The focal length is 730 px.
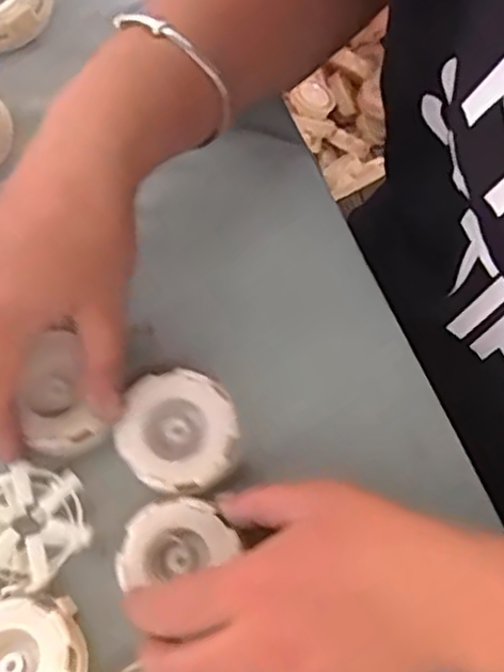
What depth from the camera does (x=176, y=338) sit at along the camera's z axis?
15.71 inches

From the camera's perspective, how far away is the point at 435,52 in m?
0.36

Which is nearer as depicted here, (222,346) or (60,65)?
(222,346)

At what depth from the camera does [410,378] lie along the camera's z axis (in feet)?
1.32

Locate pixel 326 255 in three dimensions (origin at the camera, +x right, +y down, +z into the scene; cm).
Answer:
(4.2, -4.4, 41.8)

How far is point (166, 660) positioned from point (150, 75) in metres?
0.26

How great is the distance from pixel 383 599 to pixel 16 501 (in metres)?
0.20

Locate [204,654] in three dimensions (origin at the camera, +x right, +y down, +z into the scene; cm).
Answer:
(-2.0, 13.1, 28.9)

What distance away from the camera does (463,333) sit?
395 mm

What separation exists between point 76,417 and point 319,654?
6.98 inches

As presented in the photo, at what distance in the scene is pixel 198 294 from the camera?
40.6cm

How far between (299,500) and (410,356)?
0.12 meters

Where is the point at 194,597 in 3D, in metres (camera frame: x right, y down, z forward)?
(-0.024, 0.110, 0.296)

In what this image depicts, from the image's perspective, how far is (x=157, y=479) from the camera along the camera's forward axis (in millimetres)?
361

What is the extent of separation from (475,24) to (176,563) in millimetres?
277

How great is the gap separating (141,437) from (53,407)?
55 mm

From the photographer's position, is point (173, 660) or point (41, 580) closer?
point (173, 660)

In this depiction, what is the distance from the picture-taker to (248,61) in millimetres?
374

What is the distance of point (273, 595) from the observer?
0.28 m

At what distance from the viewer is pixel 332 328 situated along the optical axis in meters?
0.41

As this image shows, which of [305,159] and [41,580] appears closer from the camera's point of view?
[41,580]

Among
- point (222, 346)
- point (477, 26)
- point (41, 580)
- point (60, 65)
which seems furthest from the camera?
point (60, 65)

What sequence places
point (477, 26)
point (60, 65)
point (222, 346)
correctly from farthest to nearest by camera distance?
point (60, 65) → point (222, 346) → point (477, 26)
